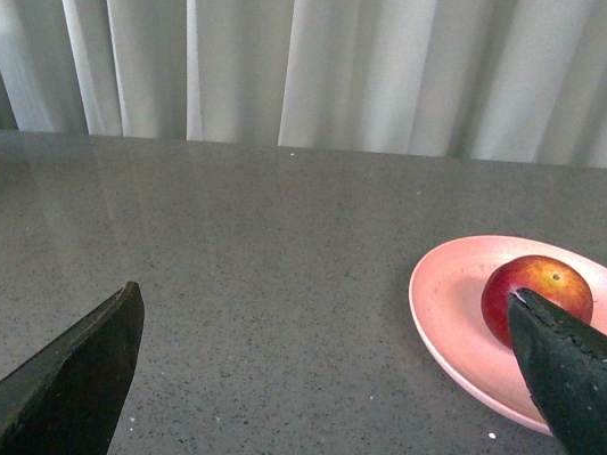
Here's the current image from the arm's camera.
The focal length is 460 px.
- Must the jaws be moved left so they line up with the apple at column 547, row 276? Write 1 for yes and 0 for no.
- 0
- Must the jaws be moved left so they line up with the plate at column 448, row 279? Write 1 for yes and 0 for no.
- 0
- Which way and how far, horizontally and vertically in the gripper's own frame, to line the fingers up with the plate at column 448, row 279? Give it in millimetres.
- It's 162 millimetres to the right and 224 millimetres down in the gripper's frame.
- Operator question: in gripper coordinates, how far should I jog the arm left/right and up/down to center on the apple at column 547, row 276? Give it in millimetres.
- To center the apple at column 547, row 276 on the tool axis, the gripper moves 206 millimetres to the right and 160 millimetres down.
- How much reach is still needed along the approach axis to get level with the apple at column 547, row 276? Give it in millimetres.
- Close to 208 millimetres.
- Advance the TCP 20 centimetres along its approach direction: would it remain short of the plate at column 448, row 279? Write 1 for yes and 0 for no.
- 1
